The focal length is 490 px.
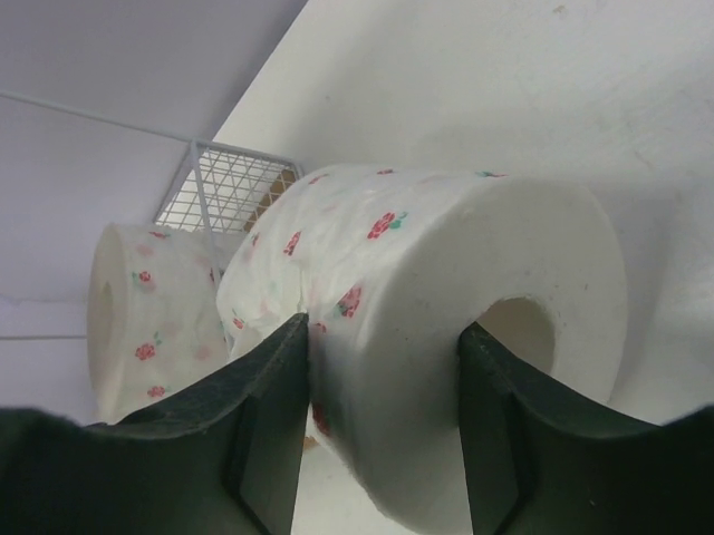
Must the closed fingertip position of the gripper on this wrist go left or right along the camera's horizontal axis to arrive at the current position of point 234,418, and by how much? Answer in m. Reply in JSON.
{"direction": "left", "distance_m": 0.027}

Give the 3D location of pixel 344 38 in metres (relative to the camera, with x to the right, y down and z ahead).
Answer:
(-0.008, -0.159, 0.335)

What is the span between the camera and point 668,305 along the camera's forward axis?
16.4cm

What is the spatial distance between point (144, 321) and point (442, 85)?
20.0 centimetres

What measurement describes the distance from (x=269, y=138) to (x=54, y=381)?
0.631m

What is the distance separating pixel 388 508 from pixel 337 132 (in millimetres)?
262

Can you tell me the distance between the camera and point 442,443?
0.128m

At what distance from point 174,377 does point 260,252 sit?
0.411ft

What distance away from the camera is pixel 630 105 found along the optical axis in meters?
0.178

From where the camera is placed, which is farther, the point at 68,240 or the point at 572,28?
the point at 68,240

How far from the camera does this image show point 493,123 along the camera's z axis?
0.755ft

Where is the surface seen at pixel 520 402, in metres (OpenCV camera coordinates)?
(0.027, 0.022, 0.078)

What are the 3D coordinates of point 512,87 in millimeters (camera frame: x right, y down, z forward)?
(74, -85, 222)

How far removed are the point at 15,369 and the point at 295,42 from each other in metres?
0.703

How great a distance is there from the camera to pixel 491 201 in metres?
0.118

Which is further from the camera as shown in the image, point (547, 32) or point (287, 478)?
point (547, 32)

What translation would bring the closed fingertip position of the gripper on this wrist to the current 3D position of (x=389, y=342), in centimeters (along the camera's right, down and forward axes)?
(-0.1, 0.0, -3.6)

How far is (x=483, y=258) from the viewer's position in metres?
0.121

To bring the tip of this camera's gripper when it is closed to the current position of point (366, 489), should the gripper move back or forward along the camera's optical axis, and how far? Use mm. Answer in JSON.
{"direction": "back", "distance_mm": 27}

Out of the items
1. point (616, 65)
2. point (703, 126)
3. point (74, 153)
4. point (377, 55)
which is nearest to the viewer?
point (703, 126)

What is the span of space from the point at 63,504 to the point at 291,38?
1.355 ft

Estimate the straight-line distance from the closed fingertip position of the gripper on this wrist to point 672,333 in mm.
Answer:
105

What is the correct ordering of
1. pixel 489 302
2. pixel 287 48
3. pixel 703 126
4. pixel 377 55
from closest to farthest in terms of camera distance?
pixel 489 302 < pixel 703 126 < pixel 377 55 < pixel 287 48

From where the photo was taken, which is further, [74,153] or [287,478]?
[74,153]

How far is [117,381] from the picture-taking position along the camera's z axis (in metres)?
0.260

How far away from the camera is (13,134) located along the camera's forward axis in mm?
484

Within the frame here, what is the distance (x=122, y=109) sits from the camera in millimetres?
469
